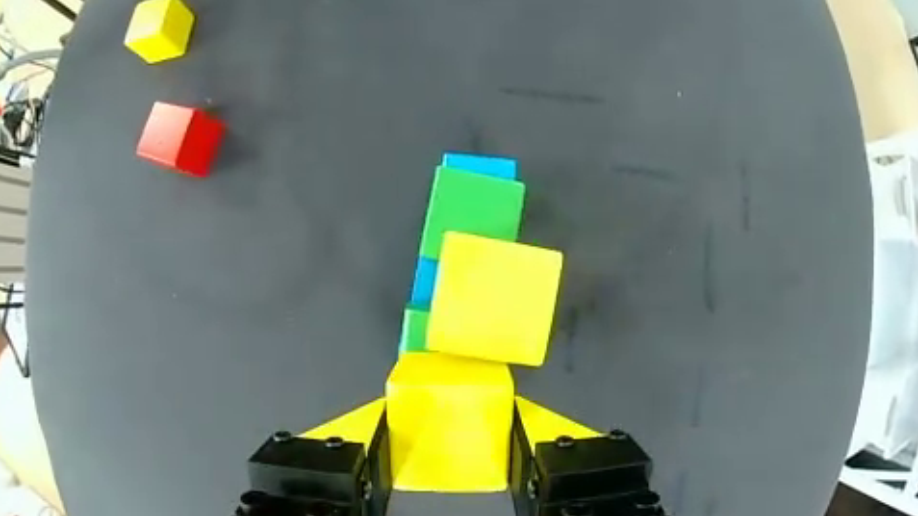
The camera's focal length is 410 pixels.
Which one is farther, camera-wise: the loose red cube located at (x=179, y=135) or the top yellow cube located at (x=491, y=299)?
loose red cube

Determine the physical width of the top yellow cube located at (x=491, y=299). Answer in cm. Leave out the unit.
3.0

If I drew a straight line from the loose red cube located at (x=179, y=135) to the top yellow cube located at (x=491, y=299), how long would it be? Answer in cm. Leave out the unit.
16.3

